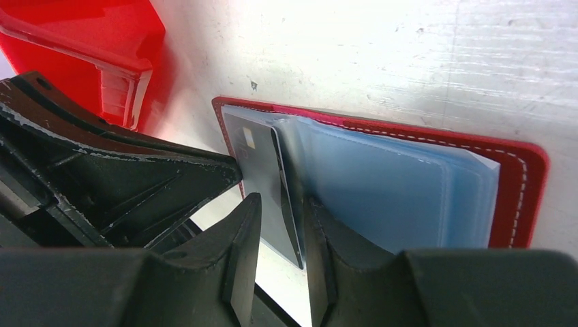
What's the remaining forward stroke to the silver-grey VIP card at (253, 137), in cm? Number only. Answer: 2.7
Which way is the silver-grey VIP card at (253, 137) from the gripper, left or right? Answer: left
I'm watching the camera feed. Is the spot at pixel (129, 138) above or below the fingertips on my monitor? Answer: above
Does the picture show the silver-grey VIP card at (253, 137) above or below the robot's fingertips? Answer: above
